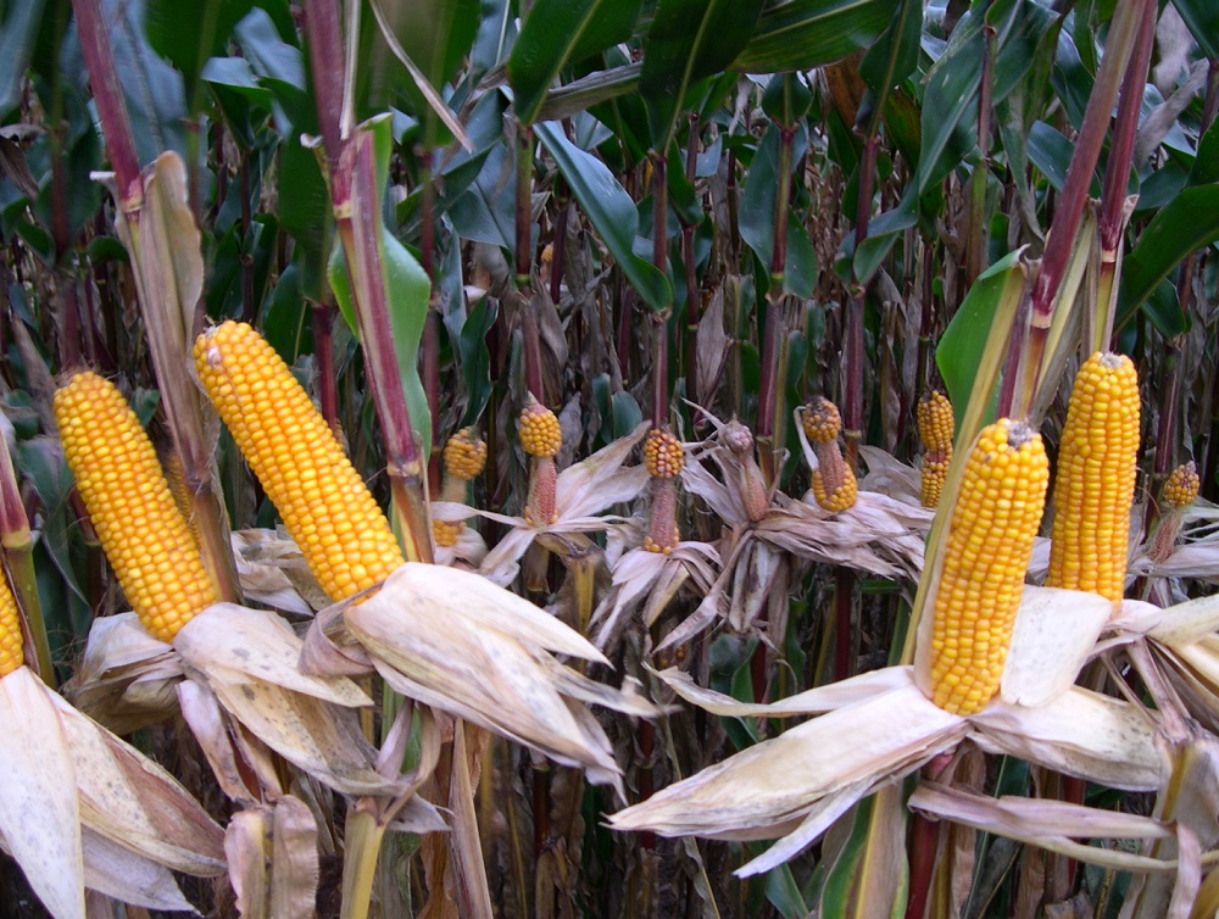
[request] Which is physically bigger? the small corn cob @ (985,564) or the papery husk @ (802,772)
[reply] the papery husk
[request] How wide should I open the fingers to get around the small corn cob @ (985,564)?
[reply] 4.8 centimeters
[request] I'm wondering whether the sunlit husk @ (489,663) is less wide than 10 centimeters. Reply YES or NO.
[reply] YES
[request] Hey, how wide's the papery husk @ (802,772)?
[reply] 6.5 centimeters
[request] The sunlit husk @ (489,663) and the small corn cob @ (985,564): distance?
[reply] 29.8 centimeters
